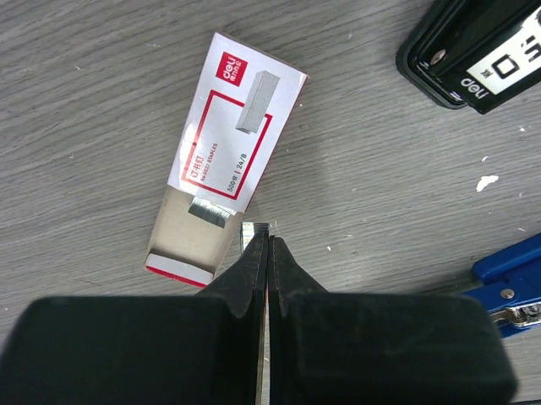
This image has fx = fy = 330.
[request] can u tell if the black stapler at (473, 51) is left or right of gripper
Reply in plain English.
[reply] Looks like right.
[request] The blue stapler at (507, 270) within 220 millimeters of the fingers' ends? Write 1 for yes and 0 for no.
[reply] 1
[request] i need the depth for the black stapler at (473, 51)
Roughly is fine. Reply in plain English.
[reply] Roughly 98 millimeters.
